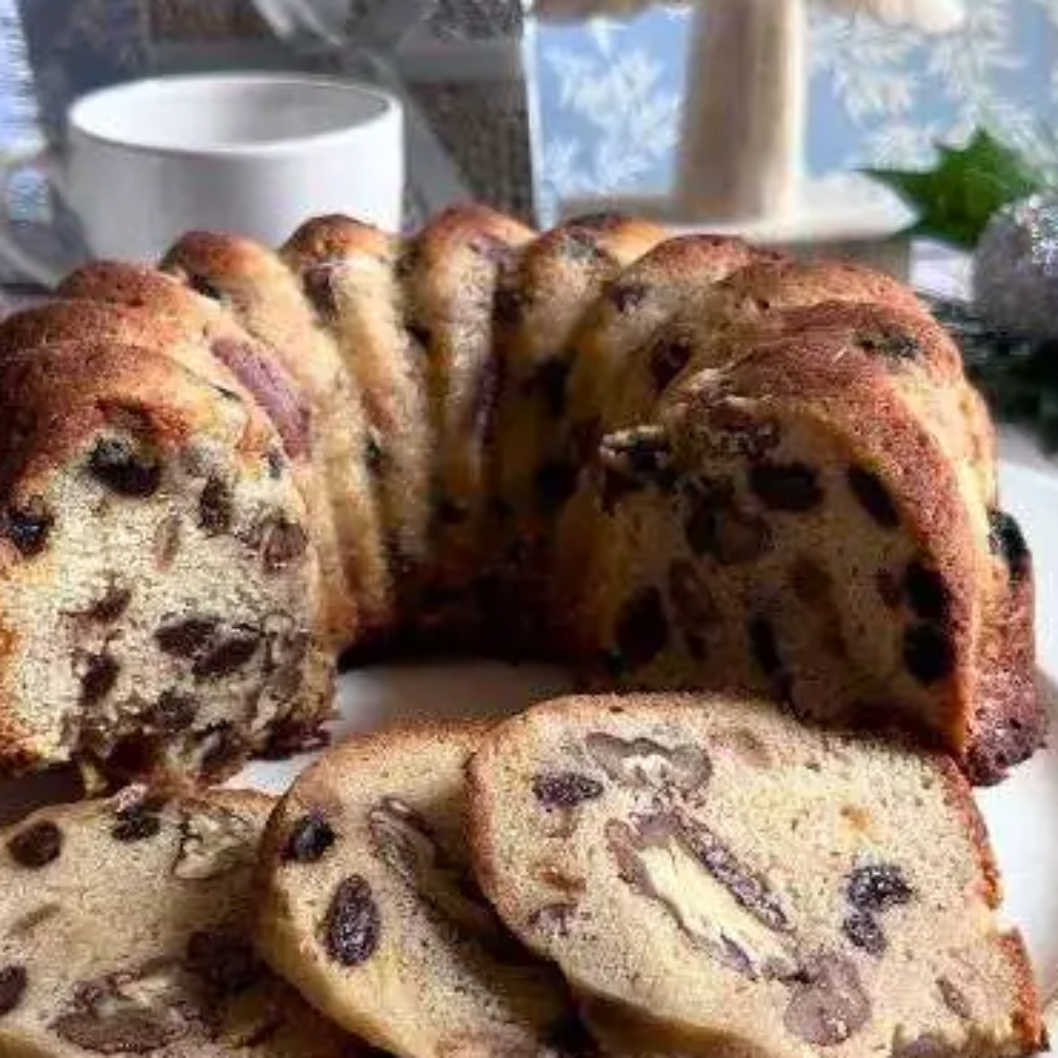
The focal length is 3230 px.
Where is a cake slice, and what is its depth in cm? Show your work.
Position in the image: (753, 896)
Edge pixels: (467, 770), (1045, 1033)
Size in pixels = sqrt((1045 - 467)^2 + (1033 - 770)^2) = 635 px
True size: about 11.7 cm
Distance = focal length * true size / size in pixels = 3230 * 11.7 / 635 = 59.5 cm
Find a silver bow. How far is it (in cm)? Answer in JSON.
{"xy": [370, 64], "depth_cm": 92.5}
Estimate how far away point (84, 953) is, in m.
0.601
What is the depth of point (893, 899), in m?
0.605
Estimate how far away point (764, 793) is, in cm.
61.8
